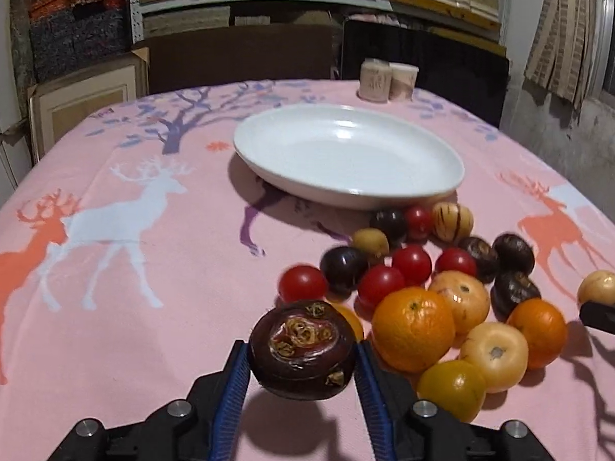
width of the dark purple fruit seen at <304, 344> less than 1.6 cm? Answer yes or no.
No
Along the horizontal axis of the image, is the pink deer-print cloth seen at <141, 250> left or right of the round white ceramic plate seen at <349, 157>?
Left
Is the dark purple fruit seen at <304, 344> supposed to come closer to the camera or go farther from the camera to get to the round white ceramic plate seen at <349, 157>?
Farther
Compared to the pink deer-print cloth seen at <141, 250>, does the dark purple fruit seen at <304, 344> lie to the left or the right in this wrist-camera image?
Right
